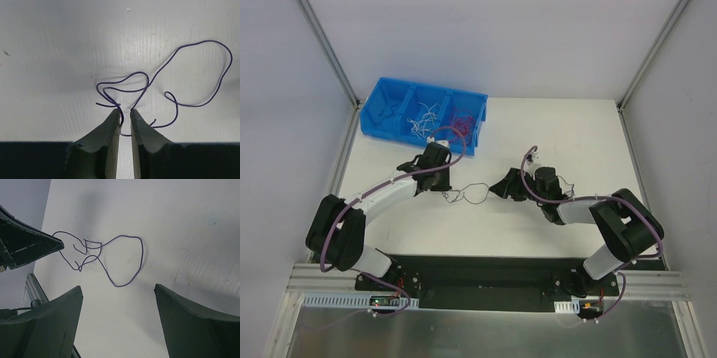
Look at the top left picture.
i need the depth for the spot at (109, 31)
~185 mm.
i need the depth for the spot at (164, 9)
~185 mm.
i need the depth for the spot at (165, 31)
~192 mm.
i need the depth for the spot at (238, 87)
~225 mm.
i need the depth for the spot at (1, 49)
~177 mm.
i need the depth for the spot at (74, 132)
~215 mm.
